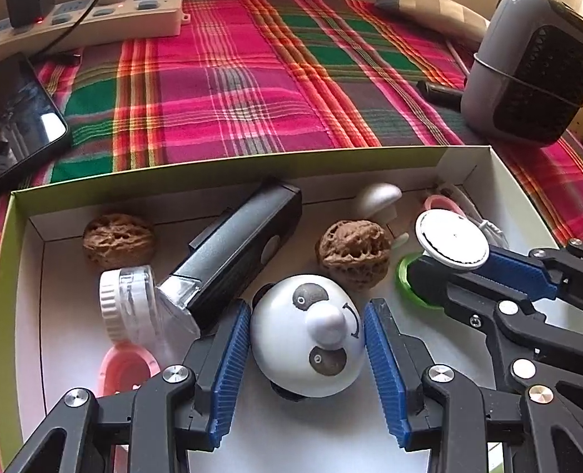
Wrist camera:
Is the surface at (475, 439) or is the surface at (309, 200) the farther one from the camera? The farther one is the surface at (309, 200).
Which is nearer to the camera, would you say: the surface at (110, 247) or the surface at (125, 78)? The surface at (110, 247) is closest.
Please compare the surface at (340, 396) and the surface at (143, 399) and say which is nearer to the camera. The surface at (143, 399), I think.
Depth estimate for the surface at (335, 445), please. Somewhere near 11.0 cm.
